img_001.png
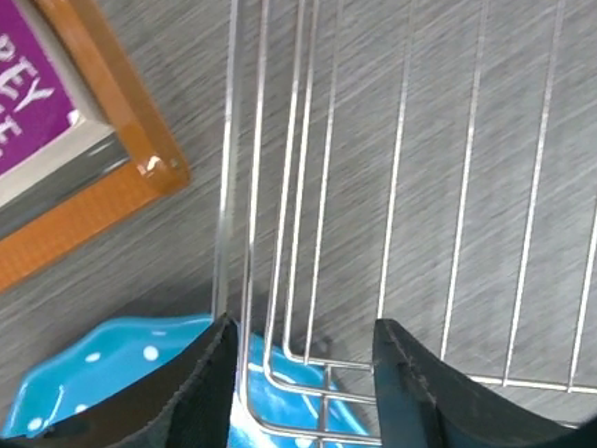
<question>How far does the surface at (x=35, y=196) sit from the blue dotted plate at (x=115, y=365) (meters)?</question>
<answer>0.089</answer>
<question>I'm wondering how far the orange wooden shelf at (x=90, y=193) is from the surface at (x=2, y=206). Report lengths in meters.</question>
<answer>0.040</answer>
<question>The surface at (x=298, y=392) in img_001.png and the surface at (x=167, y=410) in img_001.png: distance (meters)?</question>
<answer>0.176</answer>
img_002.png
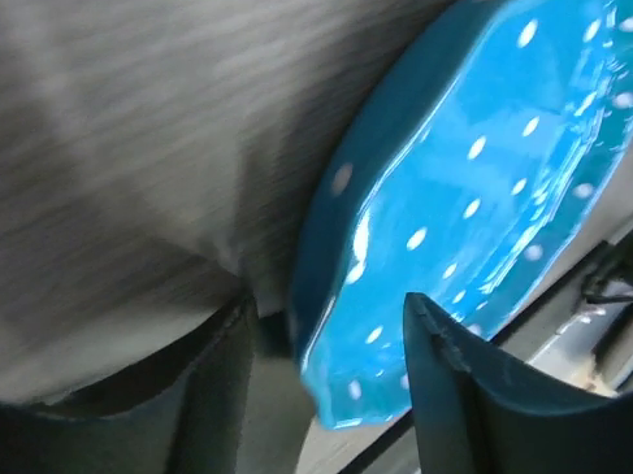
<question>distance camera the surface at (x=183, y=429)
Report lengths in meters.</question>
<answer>0.076</answer>
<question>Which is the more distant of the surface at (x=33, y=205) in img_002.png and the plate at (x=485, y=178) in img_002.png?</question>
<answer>plate at (x=485, y=178) in img_002.png</answer>
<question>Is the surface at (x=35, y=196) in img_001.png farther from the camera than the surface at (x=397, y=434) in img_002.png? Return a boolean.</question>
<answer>false</answer>
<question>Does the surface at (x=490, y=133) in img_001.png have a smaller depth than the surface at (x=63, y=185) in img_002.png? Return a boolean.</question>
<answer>false</answer>
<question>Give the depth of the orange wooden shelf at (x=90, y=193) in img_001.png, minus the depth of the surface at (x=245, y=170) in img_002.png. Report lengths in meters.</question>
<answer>0.126</answer>
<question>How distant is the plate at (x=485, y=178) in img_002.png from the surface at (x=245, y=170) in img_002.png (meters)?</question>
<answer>0.105</answer>
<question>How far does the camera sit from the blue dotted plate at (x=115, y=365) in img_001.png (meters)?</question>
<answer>0.266</answer>
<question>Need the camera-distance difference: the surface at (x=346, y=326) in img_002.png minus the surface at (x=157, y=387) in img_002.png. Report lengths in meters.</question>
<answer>0.101</answer>
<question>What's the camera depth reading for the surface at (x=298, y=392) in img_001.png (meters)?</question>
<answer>0.248</answer>
